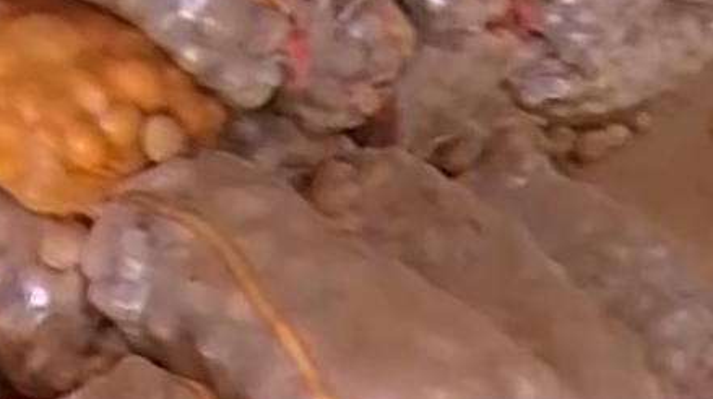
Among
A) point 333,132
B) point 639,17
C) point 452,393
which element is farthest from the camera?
point 639,17

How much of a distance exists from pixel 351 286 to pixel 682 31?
4.343ft

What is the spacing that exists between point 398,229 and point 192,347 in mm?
383

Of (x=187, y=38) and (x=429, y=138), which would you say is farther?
(x=429, y=138)

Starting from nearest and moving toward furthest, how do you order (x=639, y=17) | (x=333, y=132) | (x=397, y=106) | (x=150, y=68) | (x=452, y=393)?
(x=452, y=393), (x=150, y=68), (x=333, y=132), (x=397, y=106), (x=639, y=17)

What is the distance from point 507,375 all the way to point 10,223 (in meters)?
0.70

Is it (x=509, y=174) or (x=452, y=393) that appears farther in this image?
(x=509, y=174)

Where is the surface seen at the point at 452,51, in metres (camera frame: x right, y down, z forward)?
(0.160, -0.247, 1.878)

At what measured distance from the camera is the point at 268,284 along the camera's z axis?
131.1 centimetres

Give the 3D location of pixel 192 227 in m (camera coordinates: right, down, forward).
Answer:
(-0.196, 0.034, 1.360)

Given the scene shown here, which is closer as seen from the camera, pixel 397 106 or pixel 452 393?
pixel 452 393

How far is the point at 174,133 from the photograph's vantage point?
146.8cm

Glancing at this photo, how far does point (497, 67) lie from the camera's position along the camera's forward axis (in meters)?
2.09

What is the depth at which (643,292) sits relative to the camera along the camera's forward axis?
5.572 feet

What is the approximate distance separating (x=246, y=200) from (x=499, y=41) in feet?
2.60

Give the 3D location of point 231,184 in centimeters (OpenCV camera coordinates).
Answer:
(-15.9, -2.0, 144.2)

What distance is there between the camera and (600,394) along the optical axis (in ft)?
5.01

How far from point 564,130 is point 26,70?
43.38 inches

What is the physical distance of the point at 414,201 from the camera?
1646 mm

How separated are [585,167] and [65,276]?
3.751ft

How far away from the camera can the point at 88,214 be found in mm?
1458

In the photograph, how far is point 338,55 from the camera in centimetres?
174.4

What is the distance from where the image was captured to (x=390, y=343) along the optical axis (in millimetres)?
1260
